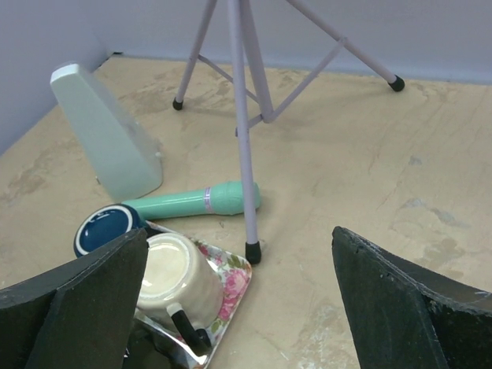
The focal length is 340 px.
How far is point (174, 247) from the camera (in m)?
0.35
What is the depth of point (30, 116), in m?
0.80
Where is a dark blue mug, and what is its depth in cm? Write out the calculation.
Position in the image: (115, 219)
Edges: (74, 240), (136, 211)
Size in pixels = sqrt((136 - 74)^2 + (240 - 211)^2) = 68 px
Actual size ≈ 7.7 cm
Depth = focal length * actual size / size in pixels = 340 * 7.7 / 68 = 38.5 cm
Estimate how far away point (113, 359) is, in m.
0.11
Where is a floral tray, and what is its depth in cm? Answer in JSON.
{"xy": [231, 265], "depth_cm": 41.7}
